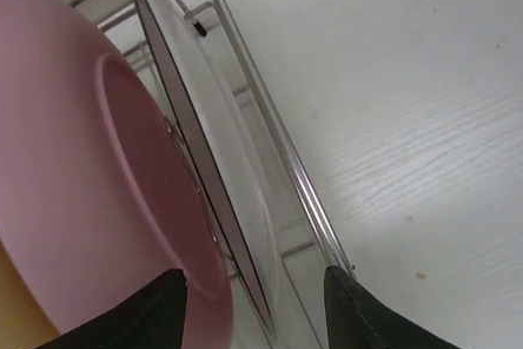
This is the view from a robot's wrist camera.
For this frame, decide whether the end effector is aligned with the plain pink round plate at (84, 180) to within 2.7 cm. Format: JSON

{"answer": false}

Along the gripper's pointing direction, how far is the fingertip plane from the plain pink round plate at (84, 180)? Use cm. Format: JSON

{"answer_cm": 1.8}

